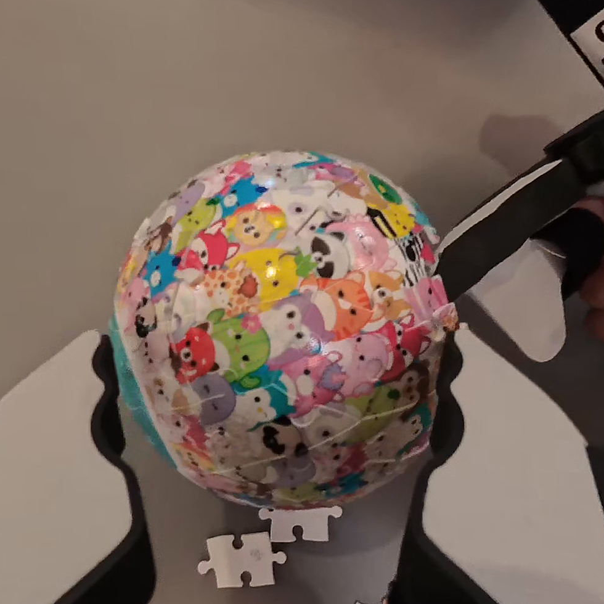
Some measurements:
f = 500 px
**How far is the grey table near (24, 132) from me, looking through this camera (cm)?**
About 29.2 centimeters from the camera.

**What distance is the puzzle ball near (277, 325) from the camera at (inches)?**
4.8 inches, roughly.

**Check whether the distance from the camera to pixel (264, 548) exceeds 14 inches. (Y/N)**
N.

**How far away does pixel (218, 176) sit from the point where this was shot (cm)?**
Pixel (218, 176) sits about 14.5 centimeters away.

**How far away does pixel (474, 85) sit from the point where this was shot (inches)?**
About 11.7 inches.

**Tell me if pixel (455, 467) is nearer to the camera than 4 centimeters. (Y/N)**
N.

